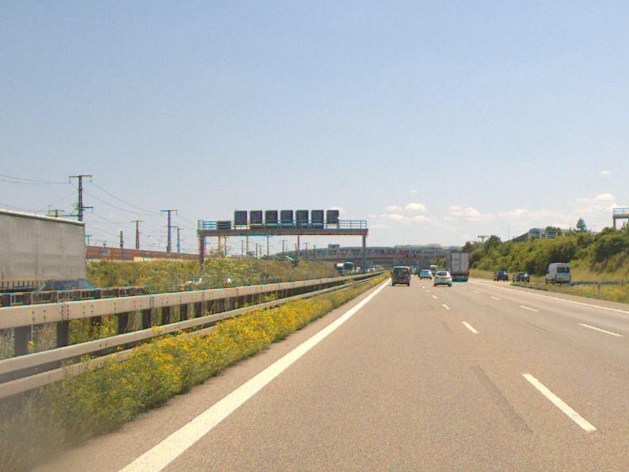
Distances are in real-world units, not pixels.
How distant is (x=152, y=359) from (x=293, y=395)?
1.80m

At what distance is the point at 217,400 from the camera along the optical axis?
12.8 metres

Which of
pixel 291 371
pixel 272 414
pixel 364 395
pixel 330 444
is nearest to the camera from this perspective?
pixel 330 444

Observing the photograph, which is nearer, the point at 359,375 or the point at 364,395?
the point at 364,395

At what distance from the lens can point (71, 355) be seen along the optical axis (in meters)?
11.5

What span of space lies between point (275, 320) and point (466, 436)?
12.6 m

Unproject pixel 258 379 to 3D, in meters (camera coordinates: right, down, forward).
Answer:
(-0.77, 1.91, 15.35)

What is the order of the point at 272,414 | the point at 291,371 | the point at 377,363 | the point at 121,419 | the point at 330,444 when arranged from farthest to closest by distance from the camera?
the point at 377,363
the point at 291,371
the point at 272,414
the point at 121,419
the point at 330,444

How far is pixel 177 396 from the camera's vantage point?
43.5 ft

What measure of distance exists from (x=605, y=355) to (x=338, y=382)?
719 centimetres

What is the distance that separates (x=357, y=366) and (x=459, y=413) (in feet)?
19.3

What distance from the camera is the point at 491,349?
21.3 meters

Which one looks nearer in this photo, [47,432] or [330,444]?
[47,432]

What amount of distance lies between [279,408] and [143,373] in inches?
59.9

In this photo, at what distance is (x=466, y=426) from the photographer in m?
10.7

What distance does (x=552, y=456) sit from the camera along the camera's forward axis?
29.5 feet

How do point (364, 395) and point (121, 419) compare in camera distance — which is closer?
point (121, 419)

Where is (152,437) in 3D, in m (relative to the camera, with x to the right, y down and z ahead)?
(-1.46, 1.74, 10.05)

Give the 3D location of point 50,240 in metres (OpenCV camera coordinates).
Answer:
(-11.27, 0.21, 48.43)

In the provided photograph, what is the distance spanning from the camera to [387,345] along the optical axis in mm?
22642

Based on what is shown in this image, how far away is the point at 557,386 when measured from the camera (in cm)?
1460

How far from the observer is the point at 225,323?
1901 cm

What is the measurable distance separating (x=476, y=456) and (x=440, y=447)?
1.88 feet
